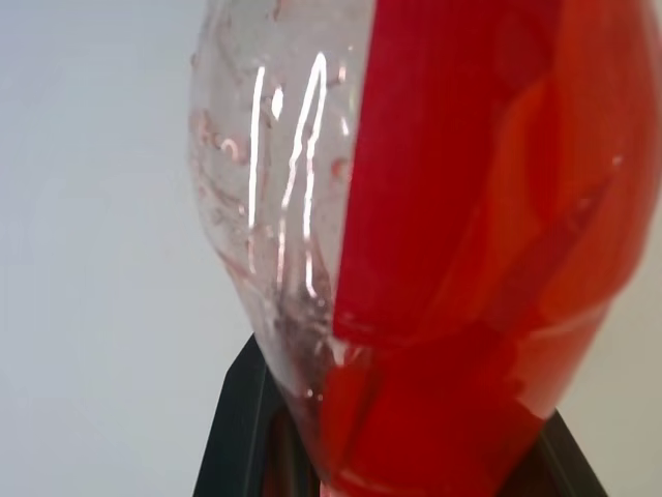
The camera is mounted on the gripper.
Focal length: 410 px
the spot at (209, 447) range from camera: 5.9 centimetres.
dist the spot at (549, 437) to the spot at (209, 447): 5.5 centimetres.
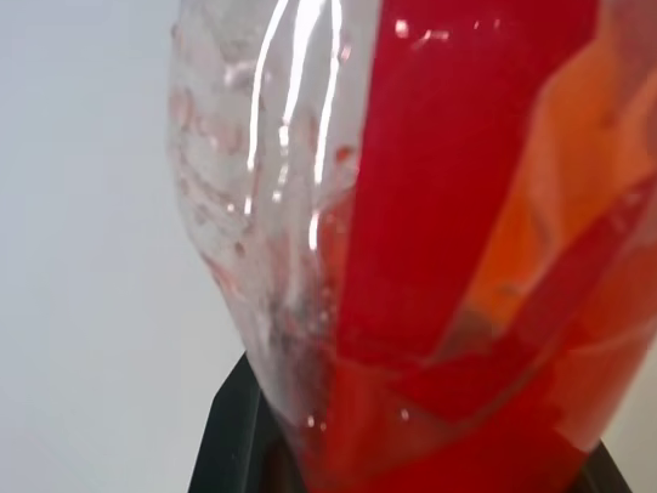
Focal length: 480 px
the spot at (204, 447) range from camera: 6.4 centimetres.
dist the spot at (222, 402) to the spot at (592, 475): 5.5 centimetres.
